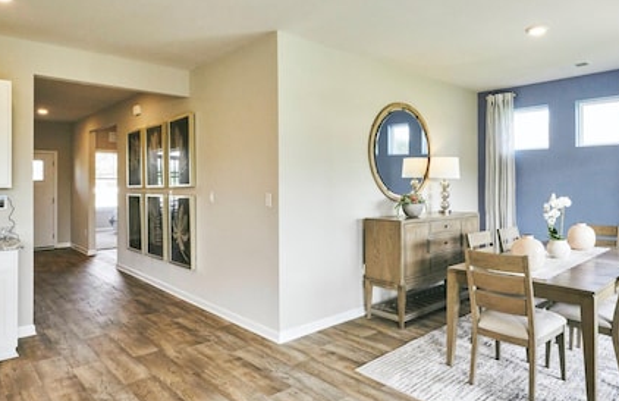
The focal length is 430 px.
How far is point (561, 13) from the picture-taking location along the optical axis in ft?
9.69

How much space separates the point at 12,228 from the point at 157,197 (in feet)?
5.73

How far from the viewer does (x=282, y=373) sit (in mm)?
3073

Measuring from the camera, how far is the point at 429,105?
5.00 meters

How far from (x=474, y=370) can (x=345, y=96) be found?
262 centimetres

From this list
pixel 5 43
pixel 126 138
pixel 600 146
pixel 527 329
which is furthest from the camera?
pixel 126 138

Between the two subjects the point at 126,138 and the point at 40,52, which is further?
the point at 126,138

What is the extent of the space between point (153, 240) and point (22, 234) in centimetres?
178

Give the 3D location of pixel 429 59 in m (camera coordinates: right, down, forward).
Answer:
(1.24, -1.45, 4.24)

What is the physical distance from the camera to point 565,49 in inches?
148

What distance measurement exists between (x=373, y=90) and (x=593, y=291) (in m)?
2.82

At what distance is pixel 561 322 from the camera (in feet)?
8.52

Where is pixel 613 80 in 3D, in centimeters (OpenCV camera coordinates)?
(345, -136, 443)

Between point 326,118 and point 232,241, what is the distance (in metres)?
1.48

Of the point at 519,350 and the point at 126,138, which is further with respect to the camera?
the point at 126,138

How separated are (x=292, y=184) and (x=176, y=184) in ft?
6.55

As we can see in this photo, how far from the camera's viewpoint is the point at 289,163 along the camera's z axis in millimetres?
3686

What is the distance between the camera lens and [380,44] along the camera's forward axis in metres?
3.82

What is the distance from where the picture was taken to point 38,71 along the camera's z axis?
4046mm

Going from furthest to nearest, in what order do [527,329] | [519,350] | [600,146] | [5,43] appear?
1. [600,146]
2. [5,43]
3. [519,350]
4. [527,329]

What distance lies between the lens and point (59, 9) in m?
3.22

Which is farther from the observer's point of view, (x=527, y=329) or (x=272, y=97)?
(x=272, y=97)

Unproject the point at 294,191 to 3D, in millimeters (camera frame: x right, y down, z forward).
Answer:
(-116, -82, 3727)
